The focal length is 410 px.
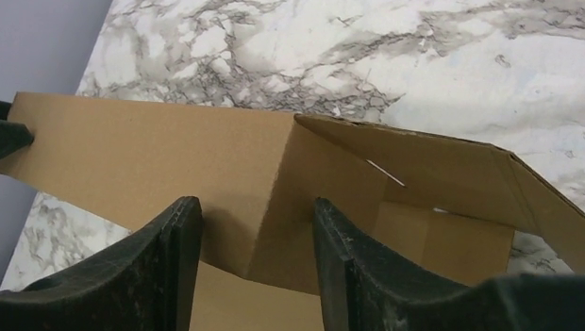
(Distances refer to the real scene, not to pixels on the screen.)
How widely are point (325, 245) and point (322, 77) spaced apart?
10.93 inches

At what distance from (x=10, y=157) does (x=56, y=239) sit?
32.5cm

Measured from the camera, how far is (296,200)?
0.146m

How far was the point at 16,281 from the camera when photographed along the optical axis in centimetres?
56.9

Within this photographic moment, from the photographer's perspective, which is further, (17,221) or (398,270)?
(17,221)

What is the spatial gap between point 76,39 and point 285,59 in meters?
0.440

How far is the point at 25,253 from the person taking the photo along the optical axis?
574 mm

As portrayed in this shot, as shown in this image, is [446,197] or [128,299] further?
[446,197]

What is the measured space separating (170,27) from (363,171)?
1.414 feet

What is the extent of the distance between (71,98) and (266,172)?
163 mm

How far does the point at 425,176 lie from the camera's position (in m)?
0.173

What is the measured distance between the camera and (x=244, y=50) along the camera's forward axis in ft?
1.418

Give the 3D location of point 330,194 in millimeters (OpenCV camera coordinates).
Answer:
(15, 11, 161)

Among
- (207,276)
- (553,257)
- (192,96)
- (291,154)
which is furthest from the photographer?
(192,96)

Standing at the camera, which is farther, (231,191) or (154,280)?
(231,191)

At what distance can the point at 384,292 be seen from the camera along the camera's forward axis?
65 mm

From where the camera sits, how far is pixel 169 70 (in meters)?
0.496

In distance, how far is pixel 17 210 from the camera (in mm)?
634

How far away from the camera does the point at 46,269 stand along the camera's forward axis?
534 millimetres

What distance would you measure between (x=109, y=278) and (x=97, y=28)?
71.3 centimetres

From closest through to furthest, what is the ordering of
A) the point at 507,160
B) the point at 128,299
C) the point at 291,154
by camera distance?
1. the point at 128,299
2. the point at 507,160
3. the point at 291,154

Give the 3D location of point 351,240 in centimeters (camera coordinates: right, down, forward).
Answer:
(1.4, 1.8, 10.0)

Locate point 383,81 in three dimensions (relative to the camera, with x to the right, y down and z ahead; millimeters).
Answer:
(74, -68, 336)
